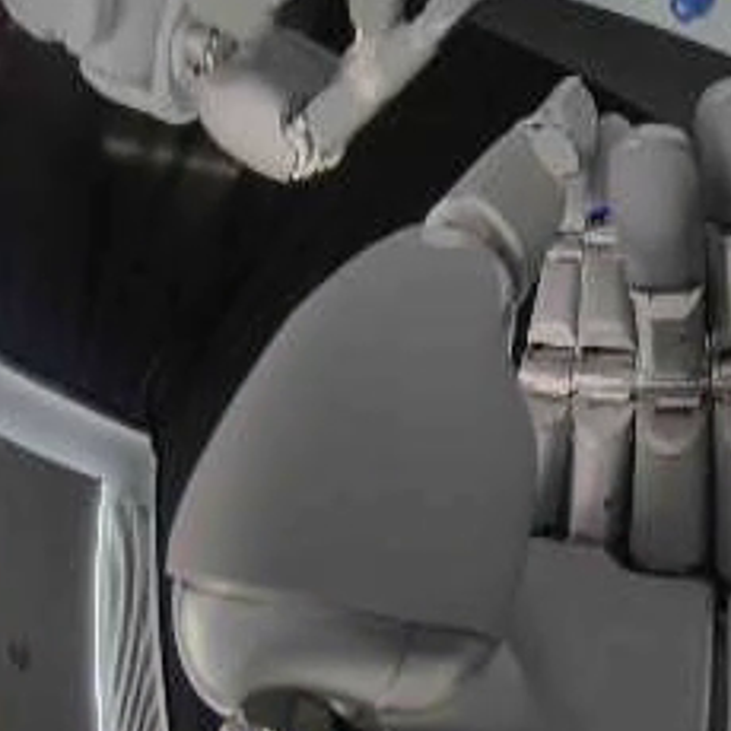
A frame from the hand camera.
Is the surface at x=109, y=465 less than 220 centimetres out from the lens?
Yes
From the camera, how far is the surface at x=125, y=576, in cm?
127.8 centimetres
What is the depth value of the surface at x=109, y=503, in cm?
137.0 centimetres
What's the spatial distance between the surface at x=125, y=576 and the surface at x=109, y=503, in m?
0.205 metres
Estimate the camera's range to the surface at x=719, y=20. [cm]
14.8 centimetres
